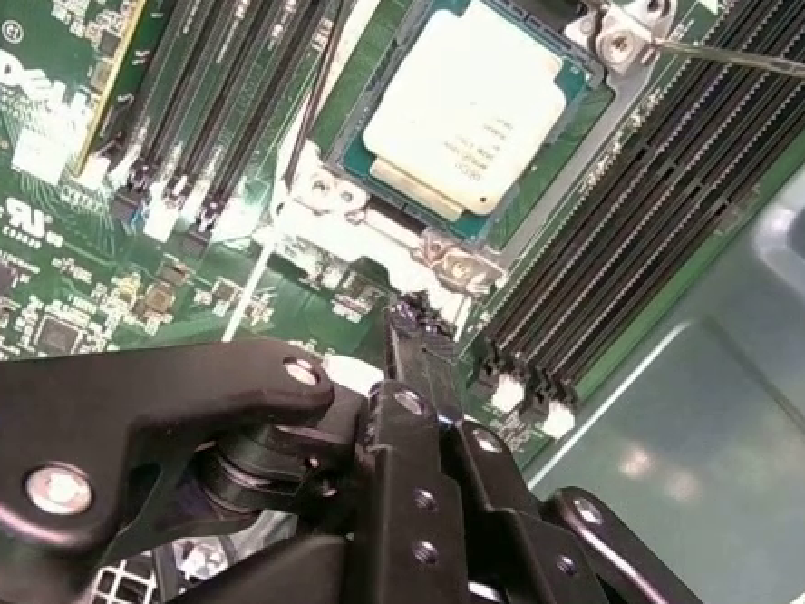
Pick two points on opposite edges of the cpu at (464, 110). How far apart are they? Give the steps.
Real size ≈ 4.2 cm
Edge pixels: (399, 68), (533, 155)
Size in the image = √((533 - 399)² + (155 - 68)²) = 160 px
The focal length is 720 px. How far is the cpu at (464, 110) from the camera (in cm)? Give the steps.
Depth = focal length · real size / size in the image = 720 · 4.2 / 160 = 18.9 cm
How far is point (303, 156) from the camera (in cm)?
19.6
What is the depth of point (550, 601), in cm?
8.6
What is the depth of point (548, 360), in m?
0.230
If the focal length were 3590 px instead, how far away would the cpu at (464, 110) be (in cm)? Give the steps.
Depth = focal length · real size / size in the image = 3590 · 4.2 / 160 = 94.2 cm
